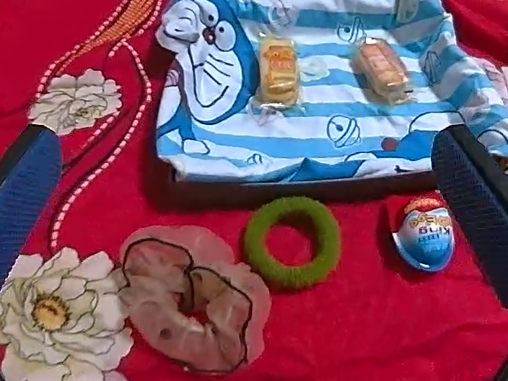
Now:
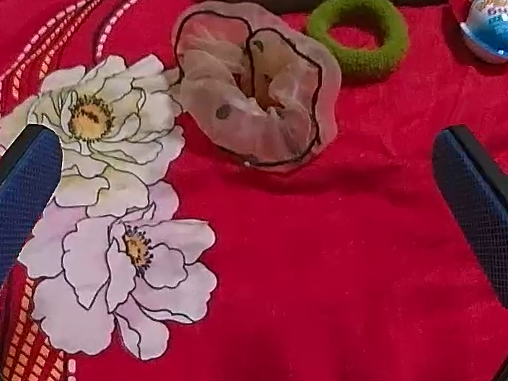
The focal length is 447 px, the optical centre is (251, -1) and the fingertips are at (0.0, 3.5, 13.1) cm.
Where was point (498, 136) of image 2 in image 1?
[410, 346]
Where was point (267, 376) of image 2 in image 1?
out of view
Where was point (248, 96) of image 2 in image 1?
[188, 314]
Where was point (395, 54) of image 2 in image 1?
[325, 271]
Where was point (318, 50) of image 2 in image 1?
[251, 283]
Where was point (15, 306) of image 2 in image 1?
out of view
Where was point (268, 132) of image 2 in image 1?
[205, 349]
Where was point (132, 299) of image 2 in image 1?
out of view
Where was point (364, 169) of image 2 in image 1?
[285, 377]
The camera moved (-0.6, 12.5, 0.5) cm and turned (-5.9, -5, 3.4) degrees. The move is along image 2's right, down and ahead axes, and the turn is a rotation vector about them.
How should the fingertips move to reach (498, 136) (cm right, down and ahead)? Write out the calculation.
Same point in image 1: (410, 346)
Lens distortion: too large to triangulate
Depth by eye: about 22.9 cm
Right of the camera: about 14.8 cm
Down from the camera: about 8.2 cm
Offset = (right, down, depth) - fingertips = (14.8, 8.2, 22.9) - (0.0, 3.5, 13.1) = (14.8, 4.7, 9.8) cm
Would the fingertips close on that exact spot? no
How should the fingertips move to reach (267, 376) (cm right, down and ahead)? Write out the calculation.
Same point in image 1: out of view, so can't triangulate
Depth by eye: about 14.4 cm
Right of the camera: about 0.7 cm
Down from the camera: about 16.6 cm
Offset = (right, down, depth) - fingertips = (0.7, 16.6, 14.4) - (0.0, 3.5, 13.1) = (0.7, 13.1, 1.3) cm
Would the fingertips close on that exact spot? no
